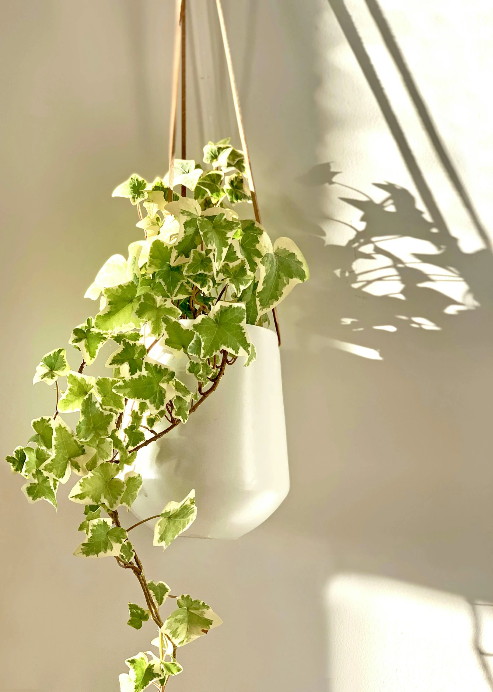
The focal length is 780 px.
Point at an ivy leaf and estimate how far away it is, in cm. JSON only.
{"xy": [280, 273], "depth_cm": 57.1}
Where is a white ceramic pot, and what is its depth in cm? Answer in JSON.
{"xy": [223, 449], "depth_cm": 53.1}
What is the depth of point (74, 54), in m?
0.695
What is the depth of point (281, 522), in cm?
65.8
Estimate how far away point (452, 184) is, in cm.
68.8
